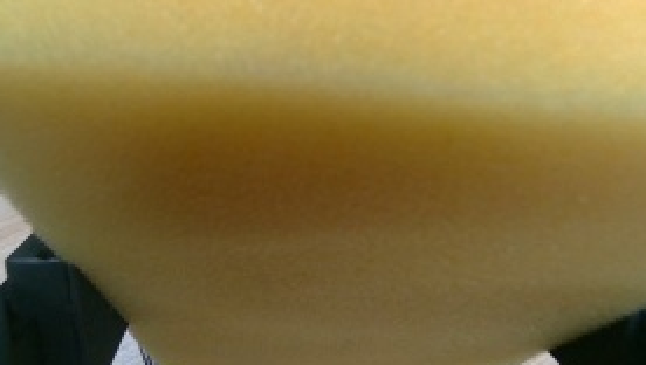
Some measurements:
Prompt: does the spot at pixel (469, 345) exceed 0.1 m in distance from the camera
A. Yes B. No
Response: B.

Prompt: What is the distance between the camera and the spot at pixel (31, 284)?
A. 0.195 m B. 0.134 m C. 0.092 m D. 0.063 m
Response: D.

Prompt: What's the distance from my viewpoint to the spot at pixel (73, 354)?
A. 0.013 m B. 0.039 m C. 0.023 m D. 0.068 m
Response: D.

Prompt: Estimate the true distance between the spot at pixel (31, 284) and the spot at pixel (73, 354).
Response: 0.012 m

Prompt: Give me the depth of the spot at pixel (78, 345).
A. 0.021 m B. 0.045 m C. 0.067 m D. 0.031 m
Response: C.

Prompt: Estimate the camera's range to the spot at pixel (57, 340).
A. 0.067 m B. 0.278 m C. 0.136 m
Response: A.

